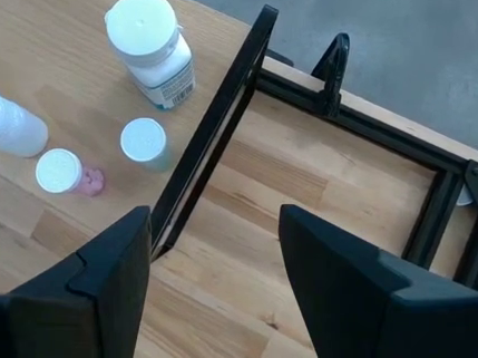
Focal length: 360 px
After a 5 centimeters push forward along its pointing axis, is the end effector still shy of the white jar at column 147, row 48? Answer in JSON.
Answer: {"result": true}
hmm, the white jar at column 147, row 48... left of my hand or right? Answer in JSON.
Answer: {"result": "left"}
